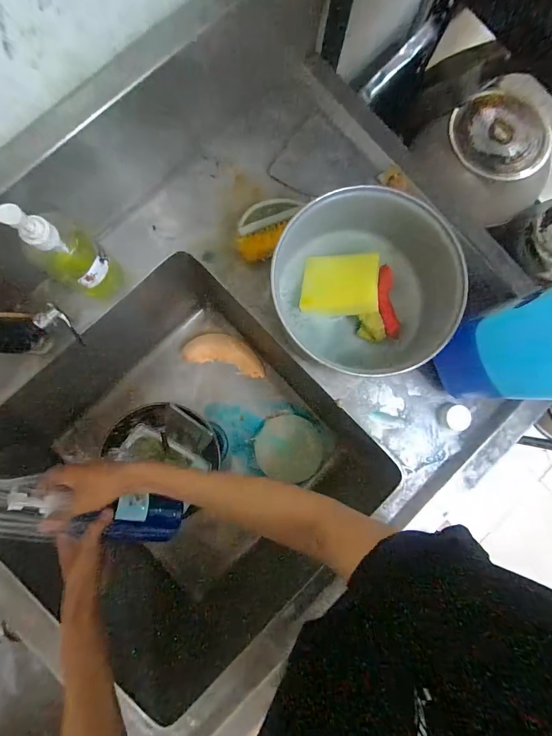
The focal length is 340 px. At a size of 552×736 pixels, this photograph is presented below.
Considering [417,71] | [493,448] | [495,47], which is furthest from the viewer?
[417,71]

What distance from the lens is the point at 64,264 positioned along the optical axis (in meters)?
0.478

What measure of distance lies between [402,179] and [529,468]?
149.6 cm

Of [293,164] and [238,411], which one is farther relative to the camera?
[238,411]

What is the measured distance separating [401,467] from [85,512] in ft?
1.464

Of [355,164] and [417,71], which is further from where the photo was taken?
[417,71]

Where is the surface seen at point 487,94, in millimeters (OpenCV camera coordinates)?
(423, -547, 682)

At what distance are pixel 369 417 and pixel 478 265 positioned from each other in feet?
1.011

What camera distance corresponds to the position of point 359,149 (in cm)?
56.5

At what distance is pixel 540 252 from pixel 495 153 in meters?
0.225

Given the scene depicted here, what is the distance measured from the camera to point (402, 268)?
515 mm

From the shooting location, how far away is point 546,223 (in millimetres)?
714

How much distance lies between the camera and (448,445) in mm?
535

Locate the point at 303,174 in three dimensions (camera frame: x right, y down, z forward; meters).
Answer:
(0.046, -0.322, 0.567)

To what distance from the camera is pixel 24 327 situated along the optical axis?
45.1 cm

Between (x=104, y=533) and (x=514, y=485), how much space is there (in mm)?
1751

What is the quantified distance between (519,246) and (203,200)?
68.5 cm

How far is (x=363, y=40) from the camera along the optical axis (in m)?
0.667

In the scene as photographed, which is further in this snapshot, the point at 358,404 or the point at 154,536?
the point at 358,404

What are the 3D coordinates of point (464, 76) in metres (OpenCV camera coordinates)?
(0.381, -0.588, 0.689)

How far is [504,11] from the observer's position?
0.642m

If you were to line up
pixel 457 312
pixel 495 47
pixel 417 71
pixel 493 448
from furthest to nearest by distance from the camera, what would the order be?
pixel 417 71 > pixel 495 47 > pixel 493 448 > pixel 457 312

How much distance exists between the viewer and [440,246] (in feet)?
1.438
